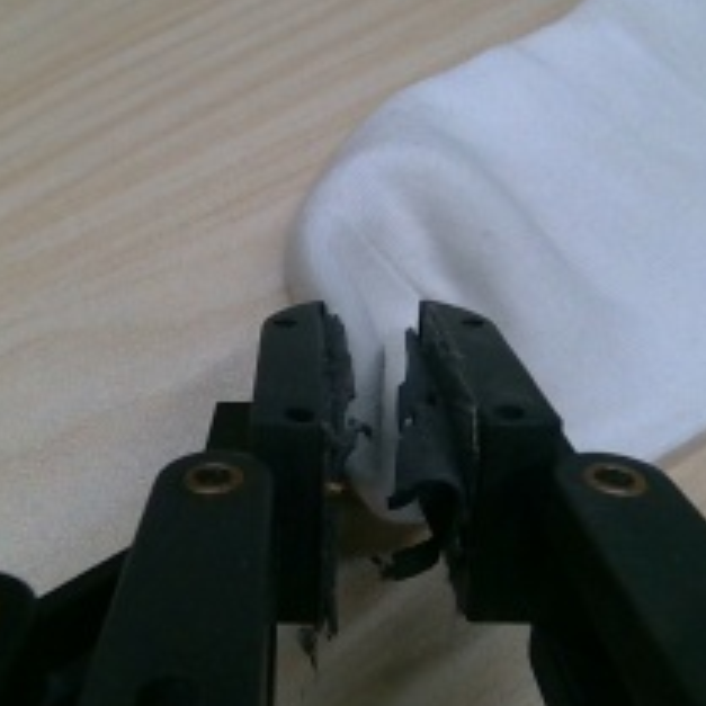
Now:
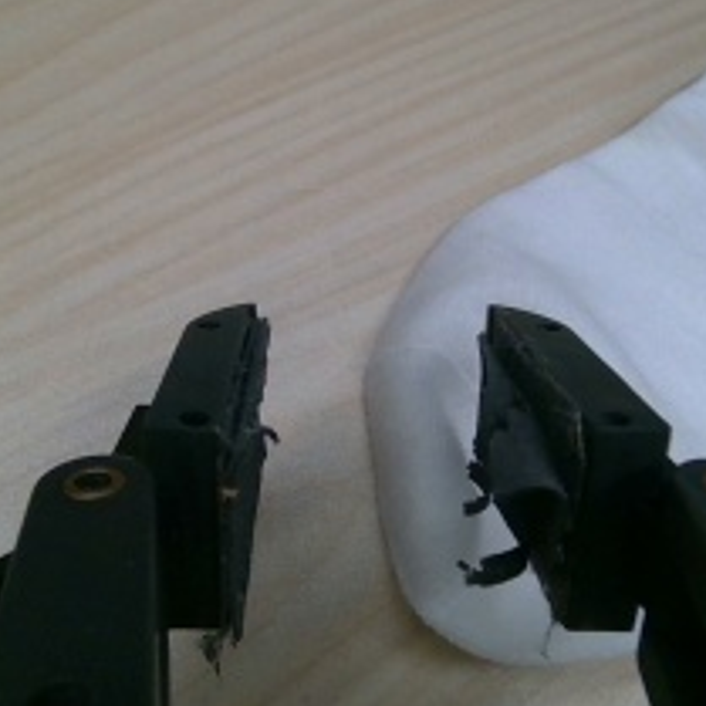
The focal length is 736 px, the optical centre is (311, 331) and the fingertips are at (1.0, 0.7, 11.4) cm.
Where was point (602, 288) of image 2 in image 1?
[523, 166]
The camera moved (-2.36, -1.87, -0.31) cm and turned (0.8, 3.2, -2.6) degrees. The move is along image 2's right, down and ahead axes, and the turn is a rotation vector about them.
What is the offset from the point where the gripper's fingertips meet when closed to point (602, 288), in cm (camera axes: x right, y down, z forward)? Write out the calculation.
In image 1: (523, 166)
Lens distortion: small
Without the rotation = (523, 166) rotated by (-0.8, -3.2, 2.6) degrees = (485, 188)
Parallax in x = 485 − 602 = -117 px
Pixels from centre = 485 − 311 = 174 px
Depth = (focal length × move right − pixels from centre × move ahead) / parallax = (736 × (-2.36) − 174 × (-0.31)) / (-117) = (-1736.96 − (-53.94)) / (-117) = -1683.02 / (-117) = 14.4 cm
Right of the camera = (x − centre x) × depth / focal length = (602 − 311) × 14.4 / 736 = 5.7 cm
Down from the camera = (y − centre y) × depth / focal length = (288 − 331) × 14.4 / 736 = -0.8 cm
From the fingertips = (right, down, depth) − fingertips = (5.7, -0.8, 14.4) − (1.0, 0.7, 11.4) = (4.7, -1.5, 3.0) cm
Would the fingertips close on that exact spot? no
